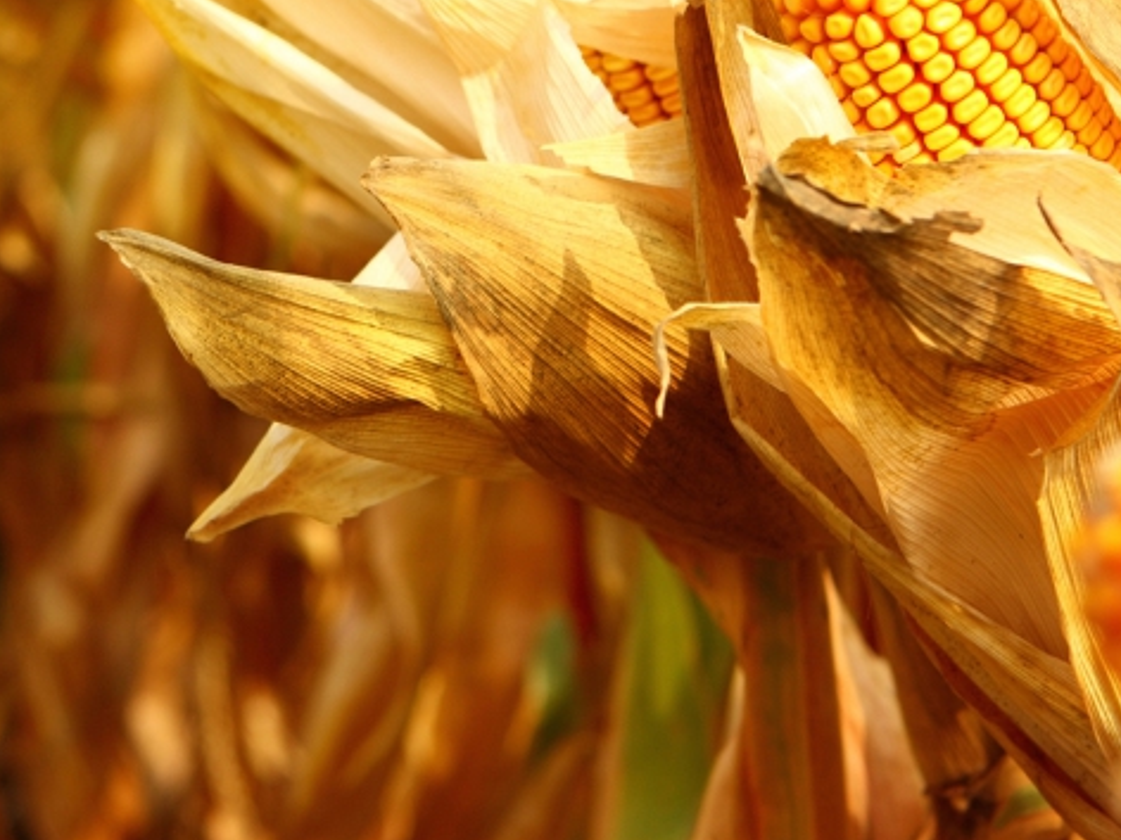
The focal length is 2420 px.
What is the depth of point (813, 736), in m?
0.541
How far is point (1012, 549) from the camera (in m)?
0.451
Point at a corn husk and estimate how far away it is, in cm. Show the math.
Pixel: (585, 342)
Opposite edges: (442, 162), (789, 551)
Size in pixels = √((789 - 442)² + (551 - 162)²) = 521 px
Real size ≈ 10.1 cm
Depth = focal length × real size / size in pixels = 2420 × 10.1 / 521 = 46.9 cm
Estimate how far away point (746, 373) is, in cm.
45.6
